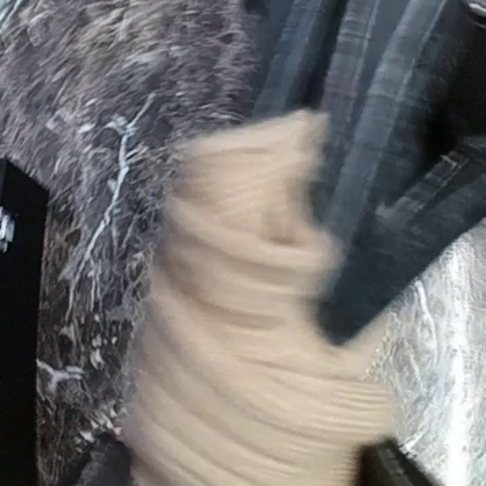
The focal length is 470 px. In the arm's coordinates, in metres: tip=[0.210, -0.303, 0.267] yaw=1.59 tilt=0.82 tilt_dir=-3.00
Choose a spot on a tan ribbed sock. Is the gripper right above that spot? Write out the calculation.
Tan ribbed sock: at (253, 414)
Spot straight below the gripper: (243, 453)
Offset right in the picture ≈ 0.007 m
Offset up in the picture ≈ 0.012 m
Picture right, in the arm's axes = (cos(yaw), sin(yaw)) = (cos(1.59), sin(1.59)) = (-0.019, 1.000)
Picture up, in the arm's axes = (-sin(yaw), cos(yaw)) = (-1.000, -0.019)
Move = offset right × picture right + offset up × picture up = 0.007 × (-0.019, 1.000) + 0.012 × (-1.000, -0.019) = (-0.012, 0.007) m
Target = tip + move = (0.210, -0.303) + (-0.012, 0.007) = (0.198, -0.296) m
Distance to move = √((-0.012)² + 0.007²) = 0.014 m
Lined up (within 0.02 m)? 0.014 < 0.02, so yes
